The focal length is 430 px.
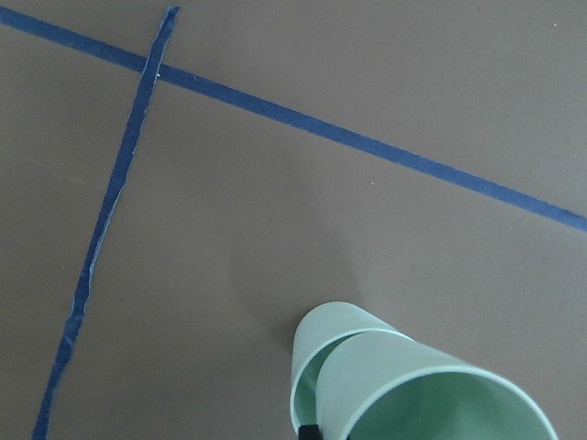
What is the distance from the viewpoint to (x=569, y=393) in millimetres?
311

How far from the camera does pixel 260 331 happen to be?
11.16 inches

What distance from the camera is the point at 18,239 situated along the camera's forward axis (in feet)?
0.86

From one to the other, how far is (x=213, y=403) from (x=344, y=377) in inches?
5.60

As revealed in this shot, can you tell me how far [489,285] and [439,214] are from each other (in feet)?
0.21

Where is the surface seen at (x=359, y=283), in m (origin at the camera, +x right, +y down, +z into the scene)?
(0.044, 0.042, 0.287)

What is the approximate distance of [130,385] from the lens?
27.8 centimetres

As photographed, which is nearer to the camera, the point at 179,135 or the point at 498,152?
the point at 179,135

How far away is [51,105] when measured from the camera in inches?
10.12

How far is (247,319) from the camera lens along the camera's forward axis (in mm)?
282

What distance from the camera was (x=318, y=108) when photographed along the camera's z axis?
274 mm

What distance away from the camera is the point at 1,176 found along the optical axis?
0.26 metres

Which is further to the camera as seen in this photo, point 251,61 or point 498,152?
point 498,152

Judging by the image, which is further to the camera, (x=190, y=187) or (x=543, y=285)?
(x=543, y=285)

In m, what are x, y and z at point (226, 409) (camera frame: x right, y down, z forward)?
(-0.045, 0.126, 0.286)

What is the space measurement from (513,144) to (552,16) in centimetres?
8.8

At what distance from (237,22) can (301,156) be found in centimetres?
9.1

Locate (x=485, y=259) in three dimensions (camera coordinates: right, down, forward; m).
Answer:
(0.133, 0.026, 0.295)

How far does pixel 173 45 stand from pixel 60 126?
0.279 ft

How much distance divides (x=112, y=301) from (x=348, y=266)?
0.508 feet

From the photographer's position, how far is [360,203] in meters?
0.28
